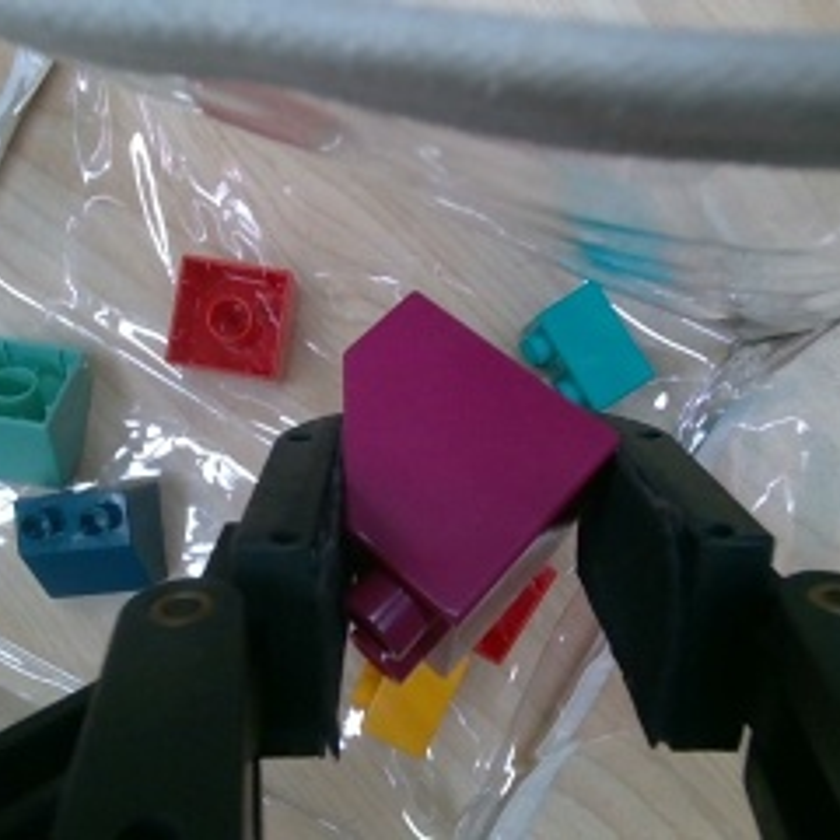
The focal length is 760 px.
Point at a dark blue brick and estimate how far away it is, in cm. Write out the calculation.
Position in the image: (85, 537)
Edges: (19, 553), (164, 530)
Apparent size = √((164 − 19)² + (553 − 530)²) = 147 px
Actual size ≈ 3.9 cm
Depth = focal length × actual size / apparent size = 760 × 3.9 / 147 = 20.2 cm
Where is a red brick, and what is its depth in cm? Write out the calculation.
Position in the image: (232, 316)
Edges: (175, 307), (289, 326)
Apparent size = √((289 − 175)² + (326 − 307)²) = 116 px
Actual size ≈ 3.3 cm
Depth = focal length × actual size / apparent size = 760 × 3.3 / 116 = 21.6 cm
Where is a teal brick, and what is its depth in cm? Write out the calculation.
Position in the image: (586, 348)
Edges: (550, 305), (614, 401)
Apparent size = √((614 − 550)² + (401 − 305)²) = 115 px
Actual size ≈ 3.1 cm
Depth = focal length × actual size / apparent size = 760 × 3.1 / 115 = 20.5 cm
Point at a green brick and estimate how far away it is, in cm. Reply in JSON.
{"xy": [12, 407], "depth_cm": 21.3}
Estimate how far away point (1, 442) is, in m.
0.210
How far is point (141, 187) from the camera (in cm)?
23.4
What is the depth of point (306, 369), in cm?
23.6
